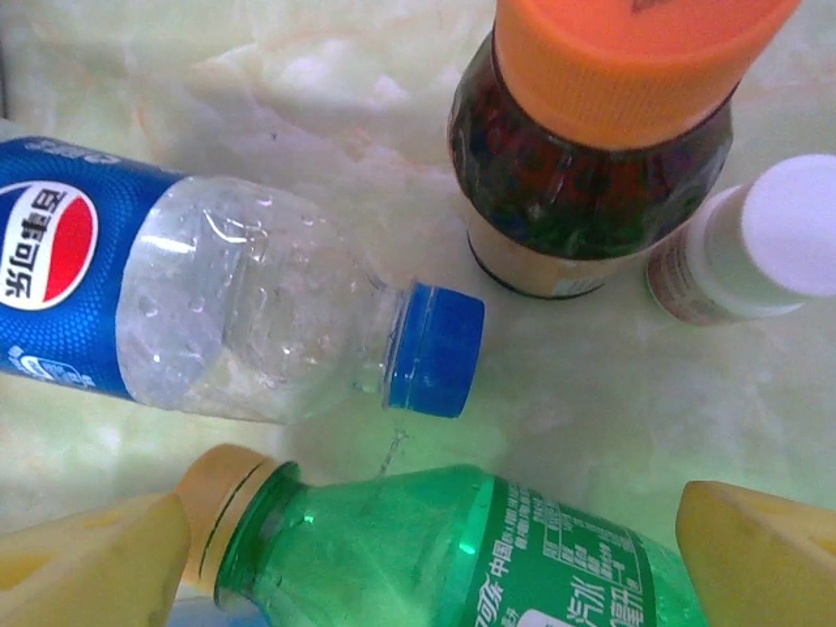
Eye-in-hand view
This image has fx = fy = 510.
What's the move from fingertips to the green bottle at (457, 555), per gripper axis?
0.2 inches to the right, 0.1 inches down and 0.3 inches back
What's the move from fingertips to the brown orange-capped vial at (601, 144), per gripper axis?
0.8 inches to the right, 2.6 inches up and 0.3 inches back
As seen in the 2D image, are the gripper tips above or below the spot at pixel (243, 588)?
above
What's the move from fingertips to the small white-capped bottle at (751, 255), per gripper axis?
2.2 inches to the right, 1.7 inches up and 0.6 inches forward
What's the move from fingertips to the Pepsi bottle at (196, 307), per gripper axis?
1.8 inches to the left, 1.2 inches up and 0.9 inches forward
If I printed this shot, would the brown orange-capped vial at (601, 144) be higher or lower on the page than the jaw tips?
higher
